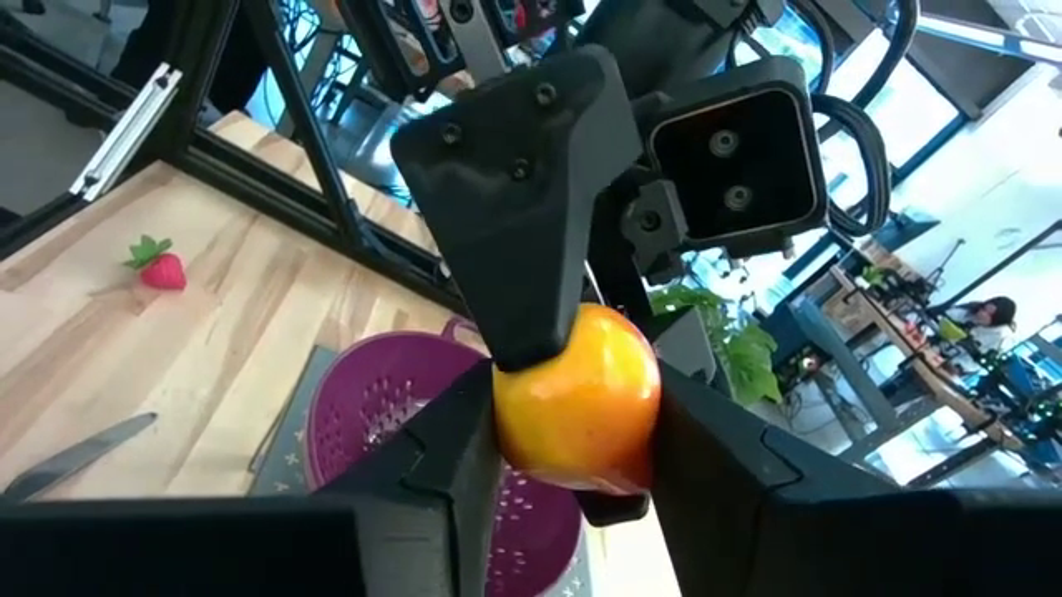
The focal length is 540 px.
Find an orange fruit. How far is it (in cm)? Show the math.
Pixel: (579, 407)
Edge pixels: (565, 486), (586, 304)
Size in pixels = √((586 − 565)² + (486 − 304)²) = 183 px
Physical size ≈ 3.0 cm
Distance from the camera = focal length × physical size ÷ size in pixels = 540 × 3.0 ÷ 183 = 8.9 cm
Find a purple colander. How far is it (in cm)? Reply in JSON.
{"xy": [345, 405], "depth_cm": 26.4}
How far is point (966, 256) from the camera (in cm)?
354.1
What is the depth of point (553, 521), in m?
0.290
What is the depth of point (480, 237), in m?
0.107
